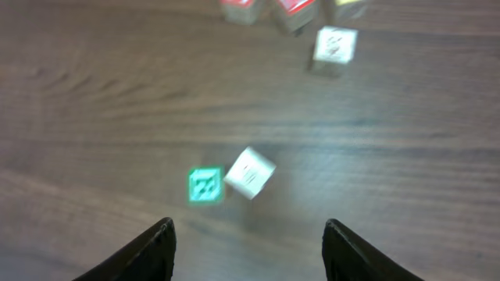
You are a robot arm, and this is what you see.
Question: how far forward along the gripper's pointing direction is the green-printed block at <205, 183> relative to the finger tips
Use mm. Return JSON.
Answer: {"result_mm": 109}

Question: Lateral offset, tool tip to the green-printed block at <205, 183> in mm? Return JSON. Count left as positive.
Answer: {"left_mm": 36}

